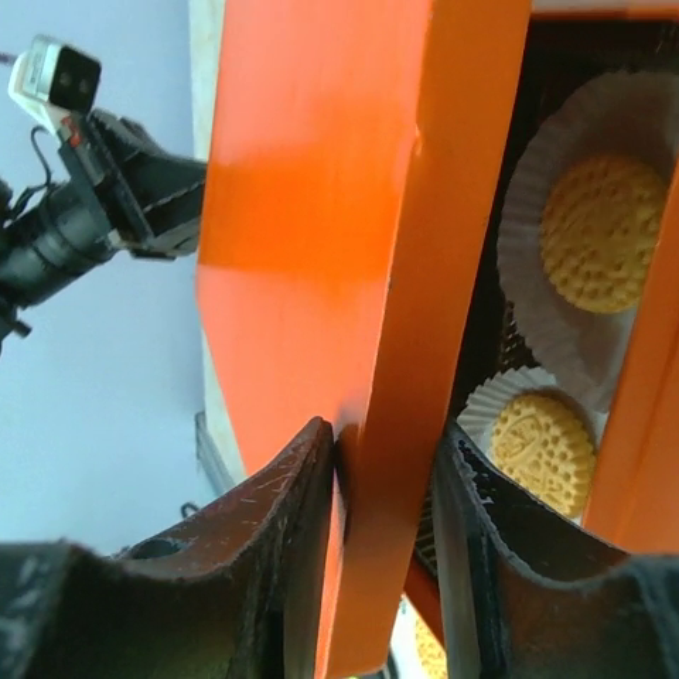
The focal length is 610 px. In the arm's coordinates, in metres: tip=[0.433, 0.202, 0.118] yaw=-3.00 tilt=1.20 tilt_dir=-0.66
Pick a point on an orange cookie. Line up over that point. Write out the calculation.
Orange cookie: pixel (600, 218)
Going straight down, the gripper lands at: (618, 393)
Error right in the picture ≈ -0.009 m
Error up in the picture ≈ 0.054 m
Picture right, in the arm's axes = (cos(yaw), sin(yaw)) = (cos(-3.00), sin(-3.00)) = (-0.990, -0.141)
Picture up, in the arm's axes = (-sin(yaw), cos(yaw)) = (0.141, -0.990)
Move = error right × picture right + error up × picture up = -0.009 × (-0.990, -0.141) + 0.054 × (0.141, -0.990) = (0.017, -0.052) m
Target = tip + move = (0.433, 0.202) + (0.017, -0.052) = (0.450, 0.150) m
Distance to move = √(0.017² + (-0.052)²) = 0.055 m
Lined up before the move (within 0.02 m)? 0.055 ≥ 0.02, so no
